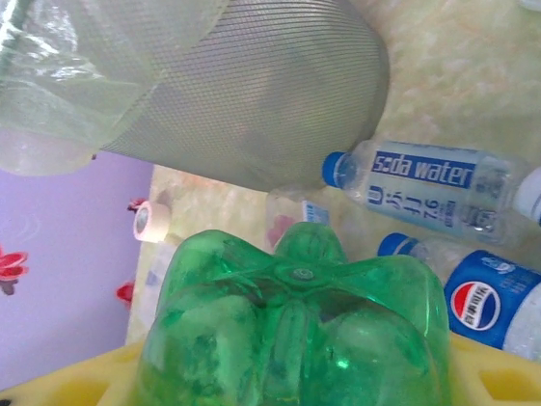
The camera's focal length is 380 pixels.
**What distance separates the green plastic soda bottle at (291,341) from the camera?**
5.8 cm.

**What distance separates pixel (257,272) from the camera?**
7.4 cm.

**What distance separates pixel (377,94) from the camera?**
34.4 cm.

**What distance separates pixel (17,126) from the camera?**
22.6 cm.

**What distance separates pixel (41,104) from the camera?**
21.2 cm.

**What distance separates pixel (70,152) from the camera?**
26.8 cm.

